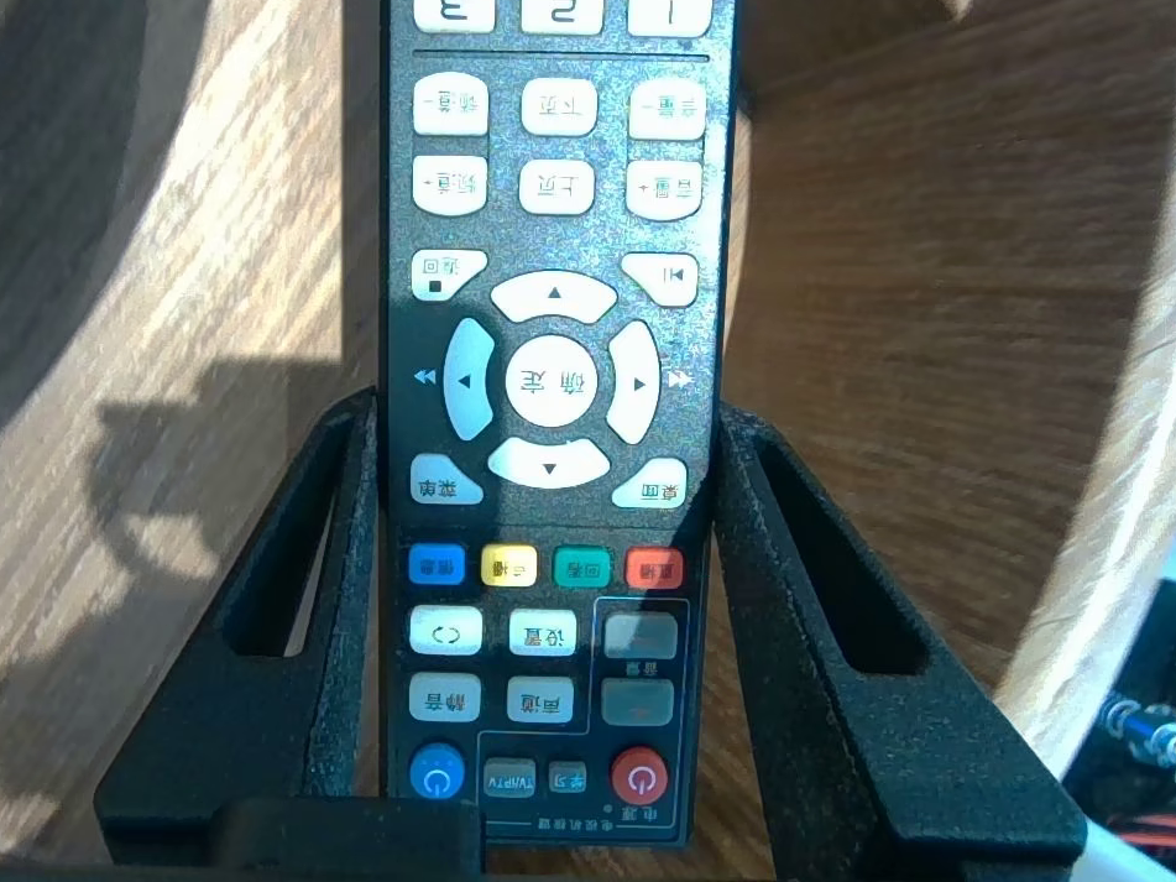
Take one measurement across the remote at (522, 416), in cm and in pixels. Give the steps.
Physical span ≈ 4.4 cm
Edge pixels: (381, 416), (714, 418)
Span in the image = √((714 - 381)² + (418 - 416)²) = 333 px
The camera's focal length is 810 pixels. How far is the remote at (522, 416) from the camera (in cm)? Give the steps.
Distance from the camera = focal length · physical span / span in the image = 810 · 4.4 / 333 = 10.7 cm
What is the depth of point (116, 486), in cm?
17.2
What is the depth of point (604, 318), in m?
0.105
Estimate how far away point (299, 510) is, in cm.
9.3
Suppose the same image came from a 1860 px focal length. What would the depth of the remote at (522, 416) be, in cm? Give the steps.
Distance from the camera = focal length · physical span / span in the image = 1860 · 4.4 / 333 = 24.6 cm
